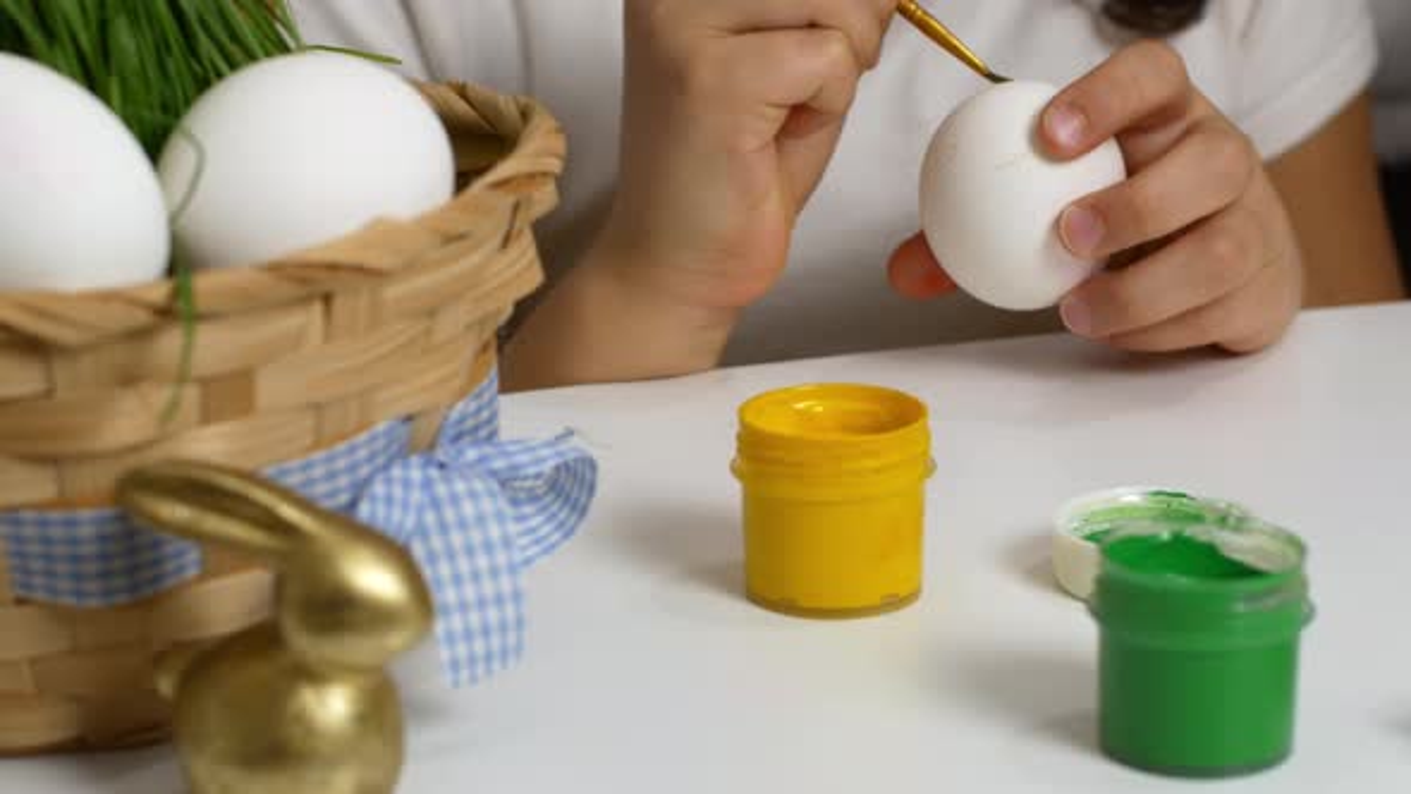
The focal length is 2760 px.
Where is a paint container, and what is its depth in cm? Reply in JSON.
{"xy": [1199, 644], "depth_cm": 48.7}
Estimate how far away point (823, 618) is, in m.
0.57
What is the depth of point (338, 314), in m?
0.48
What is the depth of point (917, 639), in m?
0.56
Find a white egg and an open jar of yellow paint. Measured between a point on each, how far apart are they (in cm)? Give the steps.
White egg: pixel (300, 159), depth ≈ 51.1 cm
Open jar of yellow paint: pixel (833, 498), depth ≈ 55.7 cm
Offset in the image plane ≈ 12.0 cm
Depth offset = 55.7 - 51.1 = 4.6 cm
Total distance = √(offset in the image plane² + depth offset²) = √(12.0² + 4.6²) = 12.9 cm
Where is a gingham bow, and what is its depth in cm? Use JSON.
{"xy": [481, 532], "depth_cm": 50.4}
